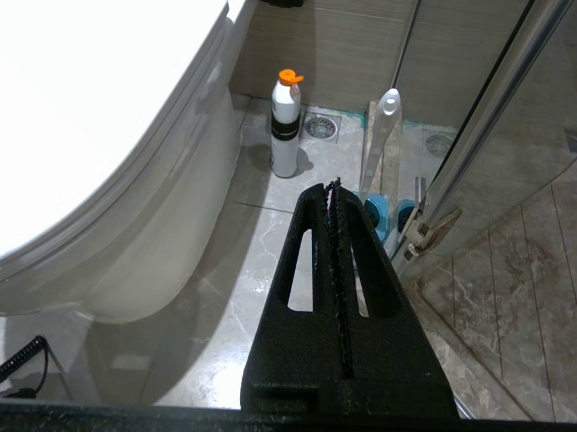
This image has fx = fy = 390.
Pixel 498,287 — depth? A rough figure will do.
~76 cm.
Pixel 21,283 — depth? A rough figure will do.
~36 cm.
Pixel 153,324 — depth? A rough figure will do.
~72 cm.
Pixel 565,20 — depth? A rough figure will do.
~27 cm.
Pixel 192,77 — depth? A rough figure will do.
~48 cm.
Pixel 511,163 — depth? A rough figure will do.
~41 cm.
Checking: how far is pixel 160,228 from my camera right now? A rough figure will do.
~63 cm.
